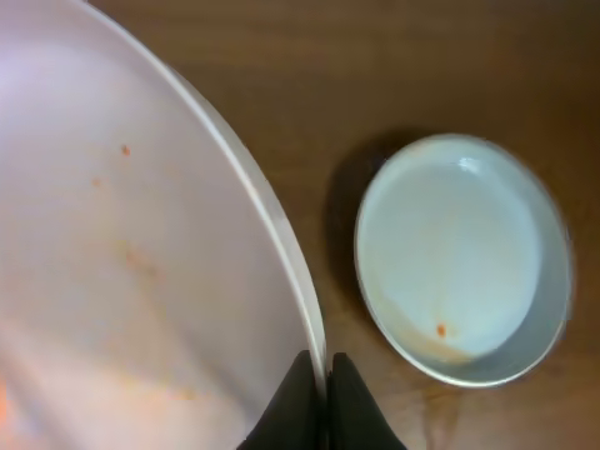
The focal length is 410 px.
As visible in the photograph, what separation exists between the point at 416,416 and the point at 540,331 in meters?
0.126

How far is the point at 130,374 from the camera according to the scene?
0.142m

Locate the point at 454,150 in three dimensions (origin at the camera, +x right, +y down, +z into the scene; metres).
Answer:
(0.129, -0.062, 0.329)

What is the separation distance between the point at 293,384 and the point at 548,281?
331mm

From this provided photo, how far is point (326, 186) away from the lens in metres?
0.315

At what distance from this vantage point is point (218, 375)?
12.1 centimetres

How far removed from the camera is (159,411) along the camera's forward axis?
0.139 meters

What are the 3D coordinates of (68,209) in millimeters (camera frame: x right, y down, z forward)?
(-72, -5, 130)

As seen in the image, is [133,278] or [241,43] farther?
[241,43]

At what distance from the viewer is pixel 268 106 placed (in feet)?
1.058

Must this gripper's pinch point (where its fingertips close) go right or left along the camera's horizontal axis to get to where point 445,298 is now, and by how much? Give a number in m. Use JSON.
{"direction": "right", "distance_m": 0.108}

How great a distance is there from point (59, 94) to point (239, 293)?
0.075 m

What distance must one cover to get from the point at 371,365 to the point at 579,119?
1.130 feet

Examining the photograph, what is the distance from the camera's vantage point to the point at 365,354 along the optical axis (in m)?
0.284

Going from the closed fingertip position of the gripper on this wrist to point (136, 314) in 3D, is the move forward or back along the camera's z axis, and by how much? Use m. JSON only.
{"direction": "forward", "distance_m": 0.036}

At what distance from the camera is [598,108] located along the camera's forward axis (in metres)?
0.419

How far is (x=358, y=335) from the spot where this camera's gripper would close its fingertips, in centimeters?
20.1

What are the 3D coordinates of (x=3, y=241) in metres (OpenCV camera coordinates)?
(-0.105, 0.006, 0.148)

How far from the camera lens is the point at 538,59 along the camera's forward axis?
0.417 metres

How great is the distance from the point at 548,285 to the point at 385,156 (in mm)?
175

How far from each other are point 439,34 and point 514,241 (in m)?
0.215

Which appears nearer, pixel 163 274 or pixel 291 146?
pixel 163 274

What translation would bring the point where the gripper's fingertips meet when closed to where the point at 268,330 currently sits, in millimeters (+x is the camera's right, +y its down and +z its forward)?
(-13, -7, 11)

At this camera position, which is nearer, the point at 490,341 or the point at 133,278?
the point at 133,278

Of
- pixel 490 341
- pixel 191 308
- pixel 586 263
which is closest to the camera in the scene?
pixel 191 308

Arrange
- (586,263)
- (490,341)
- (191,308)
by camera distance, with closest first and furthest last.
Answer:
(191,308), (490,341), (586,263)

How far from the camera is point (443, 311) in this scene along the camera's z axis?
30.5cm
